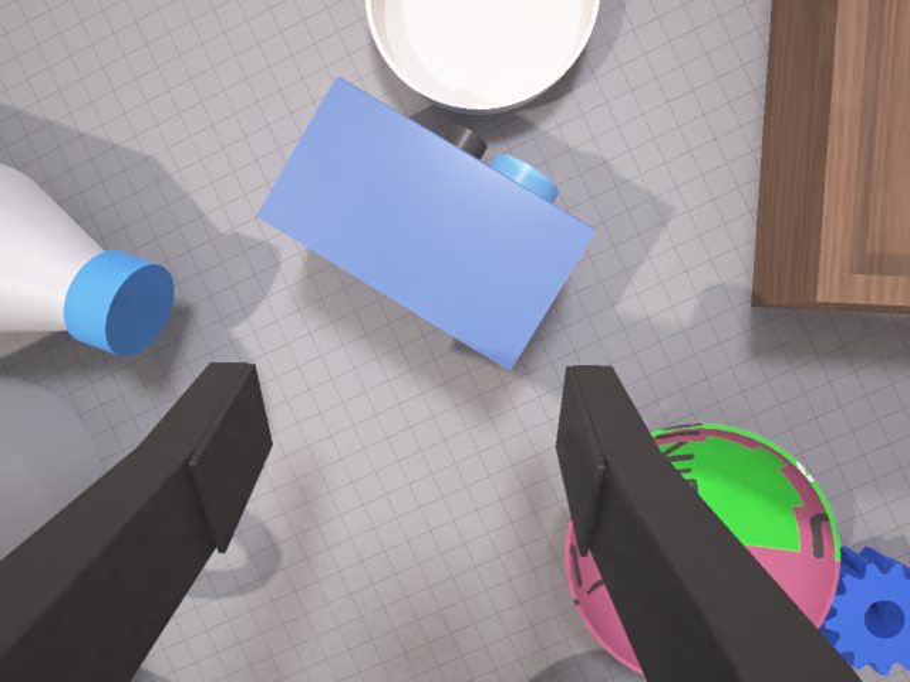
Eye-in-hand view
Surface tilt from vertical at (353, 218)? 90°
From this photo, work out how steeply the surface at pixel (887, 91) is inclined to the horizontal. 0°
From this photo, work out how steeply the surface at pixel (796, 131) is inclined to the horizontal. 90°
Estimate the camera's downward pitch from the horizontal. 86°
